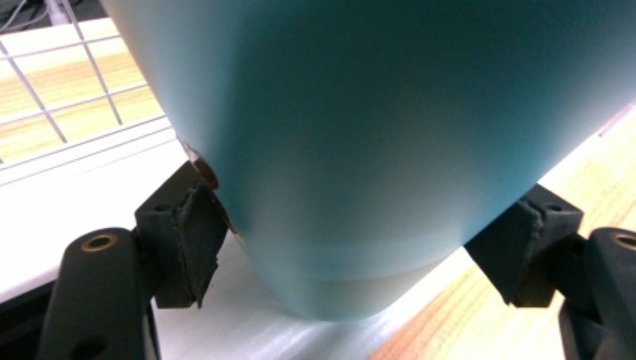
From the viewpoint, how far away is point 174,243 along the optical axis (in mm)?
74

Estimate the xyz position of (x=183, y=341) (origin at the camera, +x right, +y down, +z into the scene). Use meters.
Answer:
(-0.051, 0.061, 0.122)

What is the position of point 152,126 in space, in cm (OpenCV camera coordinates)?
(-9.7, -3.1, 19.0)

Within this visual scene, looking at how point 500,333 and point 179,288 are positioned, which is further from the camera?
point 500,333

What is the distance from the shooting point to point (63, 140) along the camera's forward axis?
0.584 feet

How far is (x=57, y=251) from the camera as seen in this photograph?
136 millimetres

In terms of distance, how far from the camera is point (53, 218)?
14.5 centimetres

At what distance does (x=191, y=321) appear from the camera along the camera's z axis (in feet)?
0.414

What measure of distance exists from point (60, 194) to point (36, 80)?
0.111 metres

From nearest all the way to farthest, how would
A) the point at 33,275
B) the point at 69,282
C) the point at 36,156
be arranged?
the point at 69,282, the point at 33,275, the point at 36,156

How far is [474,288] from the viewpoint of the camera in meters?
0.156

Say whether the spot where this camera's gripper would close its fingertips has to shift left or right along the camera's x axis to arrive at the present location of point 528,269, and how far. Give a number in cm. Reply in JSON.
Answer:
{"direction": "right", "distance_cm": 4.0}

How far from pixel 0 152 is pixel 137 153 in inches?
2.64

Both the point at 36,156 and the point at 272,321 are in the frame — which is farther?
the point at 36,156

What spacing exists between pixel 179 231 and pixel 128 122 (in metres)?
0.153

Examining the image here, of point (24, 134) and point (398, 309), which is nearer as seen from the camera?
point (398, 309)

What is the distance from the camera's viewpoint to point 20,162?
0.532ft

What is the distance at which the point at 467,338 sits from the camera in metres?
0.141

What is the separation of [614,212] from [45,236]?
0.309 metres

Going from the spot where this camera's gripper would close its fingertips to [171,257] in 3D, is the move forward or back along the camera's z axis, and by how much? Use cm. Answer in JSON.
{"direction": "back", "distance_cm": 3.6}

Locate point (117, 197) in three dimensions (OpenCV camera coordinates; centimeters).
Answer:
(-9.7, 0.8, 15.6)

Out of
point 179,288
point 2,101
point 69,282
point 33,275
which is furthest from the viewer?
point 2,101

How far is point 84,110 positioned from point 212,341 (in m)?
0.162

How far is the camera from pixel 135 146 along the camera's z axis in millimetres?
178

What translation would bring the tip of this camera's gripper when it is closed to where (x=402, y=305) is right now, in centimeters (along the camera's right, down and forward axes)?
(2.8, 5.4, 3.4)

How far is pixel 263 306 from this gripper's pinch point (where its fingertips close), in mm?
64
